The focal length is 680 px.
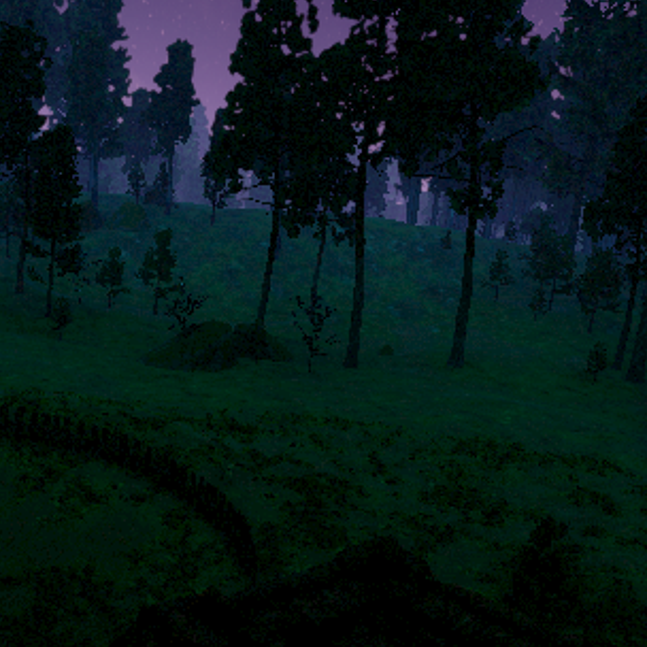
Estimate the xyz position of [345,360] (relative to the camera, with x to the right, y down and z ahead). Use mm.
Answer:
(1803, 3267, 57374)

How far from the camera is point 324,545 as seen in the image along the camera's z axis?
21540mm

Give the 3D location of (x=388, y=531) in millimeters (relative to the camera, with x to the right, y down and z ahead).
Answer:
(2339, 7555, 24153)

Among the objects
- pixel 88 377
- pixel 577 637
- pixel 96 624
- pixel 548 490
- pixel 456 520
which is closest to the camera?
pixel 577 637

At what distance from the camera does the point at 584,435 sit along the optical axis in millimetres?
41129

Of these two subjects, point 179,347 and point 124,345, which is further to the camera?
point 124,345

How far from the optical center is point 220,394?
4246 cm

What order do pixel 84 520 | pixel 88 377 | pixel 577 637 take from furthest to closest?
pixel 88 377
pixel 84 520
pixel 577 637

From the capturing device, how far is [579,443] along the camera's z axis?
39.0 meters

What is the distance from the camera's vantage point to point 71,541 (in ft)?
70.4

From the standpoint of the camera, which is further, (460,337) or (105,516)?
(460,337)

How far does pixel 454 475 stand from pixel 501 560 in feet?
30.4

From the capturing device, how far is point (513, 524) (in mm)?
26465

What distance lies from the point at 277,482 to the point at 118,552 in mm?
7399

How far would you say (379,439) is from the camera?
35615 mm

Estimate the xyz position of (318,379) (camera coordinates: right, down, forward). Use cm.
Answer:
(-45, 426, 5000)

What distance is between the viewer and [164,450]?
88.0 feet

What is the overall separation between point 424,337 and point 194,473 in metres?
51.2

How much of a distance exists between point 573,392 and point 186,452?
39.2 m

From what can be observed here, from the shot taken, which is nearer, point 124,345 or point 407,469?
point 407,469

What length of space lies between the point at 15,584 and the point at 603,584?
18429 mm

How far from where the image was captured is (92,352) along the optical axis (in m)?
53.5

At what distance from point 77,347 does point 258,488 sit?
33535mm
